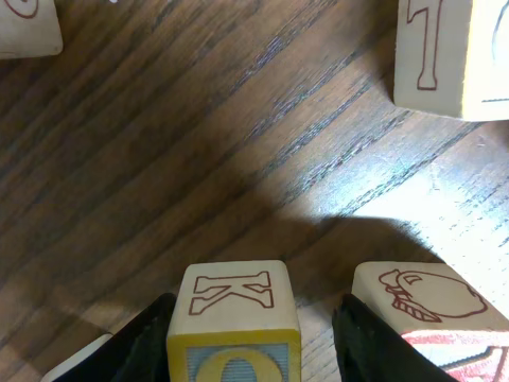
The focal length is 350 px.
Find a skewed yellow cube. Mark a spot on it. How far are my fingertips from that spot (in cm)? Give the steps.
Where the fingertips would meet: pixel (251, 313), depth ≈ 9.5 cm
Skewed yellow cube: pixel (234, 343), depth ≈ 7.2 cm
Forward = object depth - fingertip depth = 7.2 - 9.5 = -2.3 cm
Right of the fingertips ≈ -0.3 cm
Down from the fingertips ≈ -0.2 cm
Total distance = √(forward² + right² + down²) = √((-2.3)² + (-0.3)² + (-0.2)²) = 2.3 cm
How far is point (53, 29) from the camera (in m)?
0.08
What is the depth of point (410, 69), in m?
0.08
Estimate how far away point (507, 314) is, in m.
0.11
